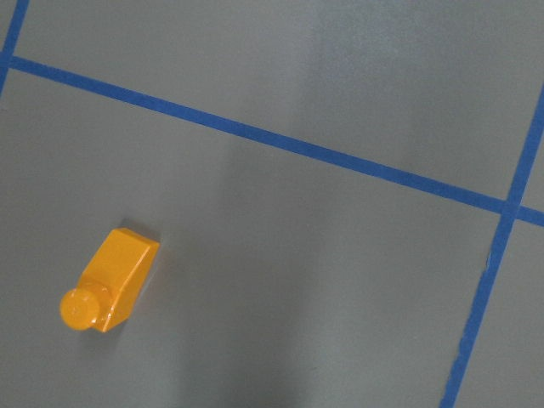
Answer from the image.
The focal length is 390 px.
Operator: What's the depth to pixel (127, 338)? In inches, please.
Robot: Approx. 11.9 in
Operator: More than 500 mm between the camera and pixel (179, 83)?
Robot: No
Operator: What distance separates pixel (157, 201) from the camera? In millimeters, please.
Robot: Approx. 301 mm
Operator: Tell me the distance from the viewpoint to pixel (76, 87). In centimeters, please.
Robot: Approx. 30.6 cm
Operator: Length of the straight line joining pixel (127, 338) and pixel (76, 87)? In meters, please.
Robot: Approx. 0.200 m
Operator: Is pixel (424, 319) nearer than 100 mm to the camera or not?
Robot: No
